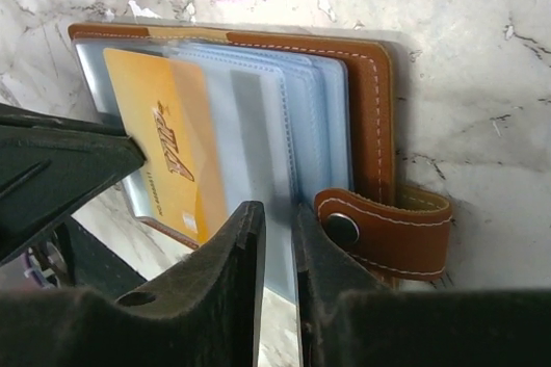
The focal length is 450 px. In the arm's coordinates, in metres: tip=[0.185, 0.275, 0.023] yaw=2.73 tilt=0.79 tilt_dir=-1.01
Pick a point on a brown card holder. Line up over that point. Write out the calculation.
Brown card holder: pixel (393, 214)
Spot straight below the gripper: (277, 211)
Error right in the picture ~ 0.044 m
Error up in the picture ~ 0.020 m
Picture right, in the arm's axes = (cos(yaw), sin(yaw)) = (cos(2.73), sin(2.73)) = (-0.916, 0.400)
Picture up, in the arm's axes = (-sin(yaw), cos(yaw)) = (-0.400, -0.916)
Move = error right * picture right + error up * picture up = 0.044 * (-0.916, 0.400) + 0.020 * (-0.400, -0.916) = (-0.048, -0.001) m
Target = tip + move = (0.185, 0.275) + (-0.048, -0.001) = (0.137, 0.274) m
Length of the move = sqrt((-0.048)**2 + (-0.001)**2) = 0.048 m
Lined up before moving (within 0.02 m)? 0.048 >= 0.02, so no
